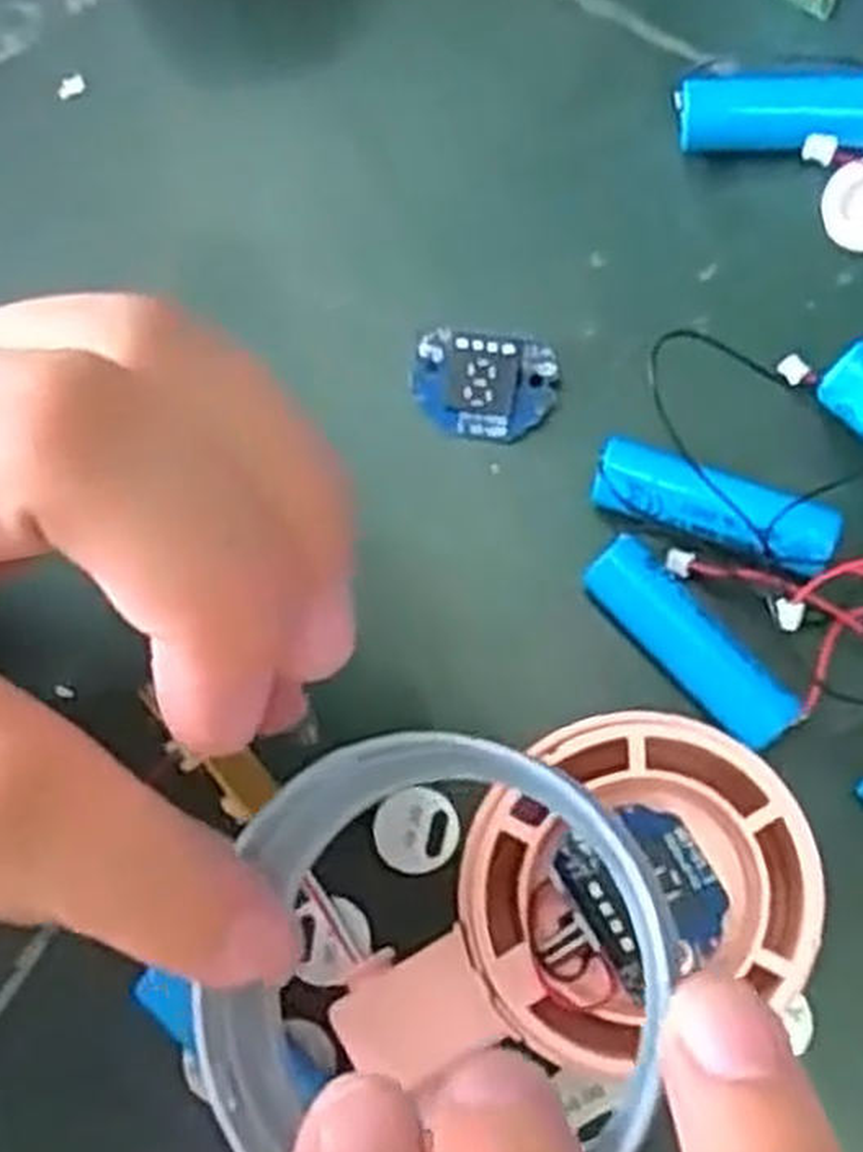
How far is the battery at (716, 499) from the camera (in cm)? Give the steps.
Opposite edges: (594, 469), (838, 550)
Actual span ≈ 5.1 cm
Span in pixels = √((838 − 594)² + (550 − 469)²) = 257 px
Focal length ≈ 1270 px
Distance = focal length × actual span ÷ span in pixels = 1270 × 5.1 ÷ 257 = 25.2 cm
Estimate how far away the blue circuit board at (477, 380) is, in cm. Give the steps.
Opposite edges: (410, 386), (561, 386)
Actual span ≈ 3.1 cm
Span in pixels = 561 − 410 = 151 px
Distance = focal length × actual span ÷ span in pixels = 1270 × 3.1 ÷ 151 = 26.1 cm
